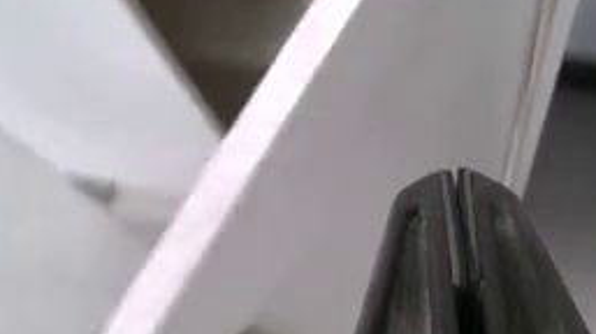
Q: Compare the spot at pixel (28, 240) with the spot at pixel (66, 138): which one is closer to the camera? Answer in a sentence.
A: Of the spot at pixel (28, 240) and the spot at pixel (66, 138), the one in front from the camera's view is the spot at pixel (66, 138).
